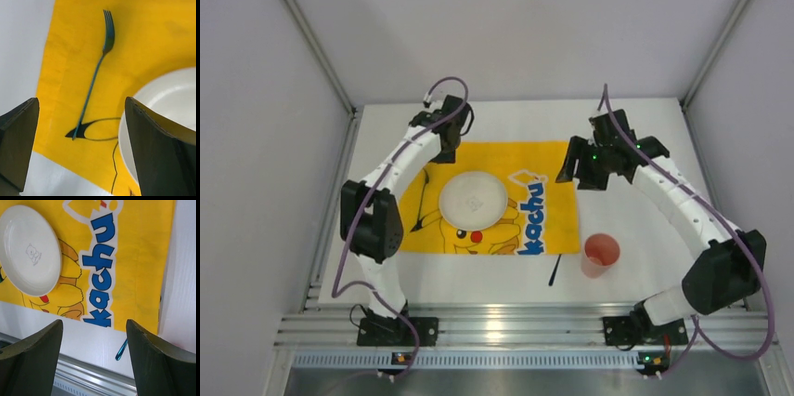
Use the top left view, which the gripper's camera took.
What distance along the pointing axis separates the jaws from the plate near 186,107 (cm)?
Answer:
About 4.7 centimeters
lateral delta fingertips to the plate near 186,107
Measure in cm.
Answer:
Right: 13.3 centimeters
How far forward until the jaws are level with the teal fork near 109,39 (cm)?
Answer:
About 13.2 centimeters
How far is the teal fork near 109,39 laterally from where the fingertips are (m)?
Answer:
Right: 0.038 meters
